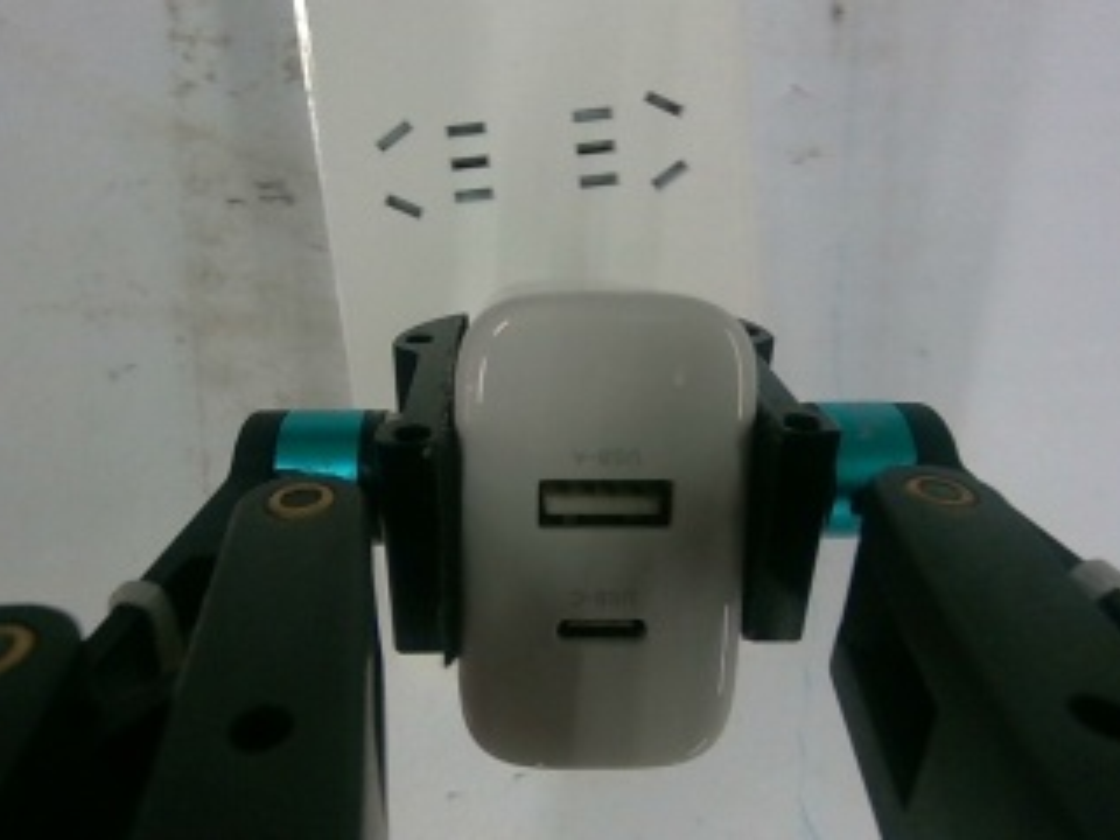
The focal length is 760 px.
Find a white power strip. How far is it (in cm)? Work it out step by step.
Pixel: (533, 127)
Opposite edges: (328, 205), (751, 145)
Apparent size = sqrt((751 - 328)^2 + (205 - 145)^2) = 427 px
True size ≈ 8.5 cm
Distance from the camera = focal length * true size / apparent size = 760 * 8.5 / 427 = 15.1 cm
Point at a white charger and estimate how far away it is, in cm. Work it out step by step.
Pixel: (603, 404)
Opposite edges: (605, 292), (605, 764)
Apparent size = 764 - 292 = 472 px
True size ≈ 6.2 cm
Distance from the camera = focal length * true size / apparent size = 760 * 6.2 / 472 = 10.0 cm
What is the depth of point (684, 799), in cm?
21.1
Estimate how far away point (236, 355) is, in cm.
18.6
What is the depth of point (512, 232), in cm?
15.3
